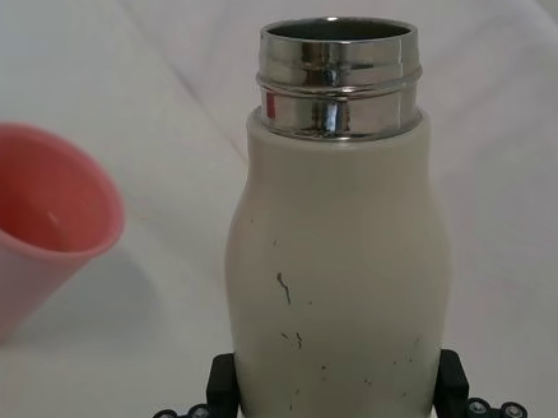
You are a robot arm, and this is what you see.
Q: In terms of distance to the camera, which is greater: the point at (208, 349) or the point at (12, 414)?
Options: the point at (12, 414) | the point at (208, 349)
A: the point at (208, 349)
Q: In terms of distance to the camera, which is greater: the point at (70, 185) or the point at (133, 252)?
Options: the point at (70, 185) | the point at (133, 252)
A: the point at (133, 252)
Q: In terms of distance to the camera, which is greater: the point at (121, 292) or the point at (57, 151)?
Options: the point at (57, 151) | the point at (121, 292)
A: the point at (121, 292)
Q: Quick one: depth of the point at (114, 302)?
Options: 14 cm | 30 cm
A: 30 cm
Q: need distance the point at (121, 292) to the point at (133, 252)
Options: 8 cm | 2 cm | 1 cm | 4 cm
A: 4 cm
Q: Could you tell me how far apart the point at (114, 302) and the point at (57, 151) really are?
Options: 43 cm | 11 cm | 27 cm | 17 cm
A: 11 cm
